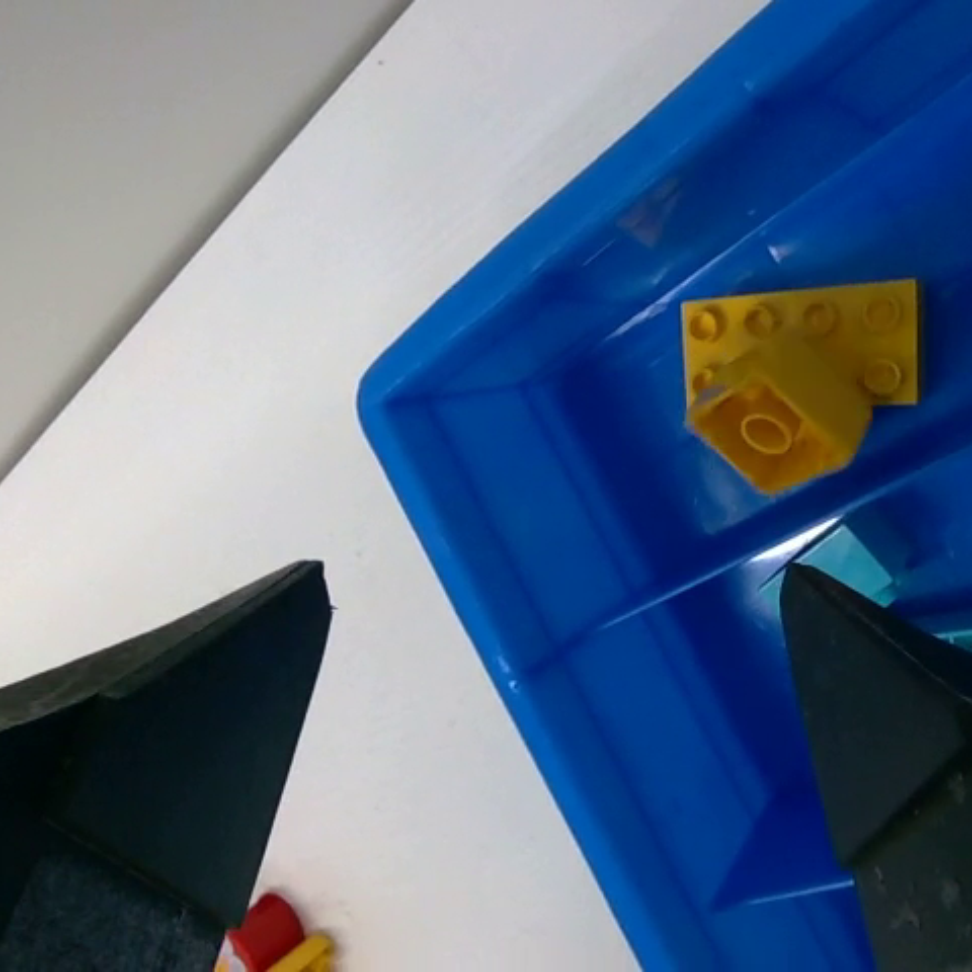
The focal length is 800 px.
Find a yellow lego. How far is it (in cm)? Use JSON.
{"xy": [788, 369], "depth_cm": 20.0}
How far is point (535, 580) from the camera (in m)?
0.227
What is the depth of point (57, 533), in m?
0.481
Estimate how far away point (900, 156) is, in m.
0.212
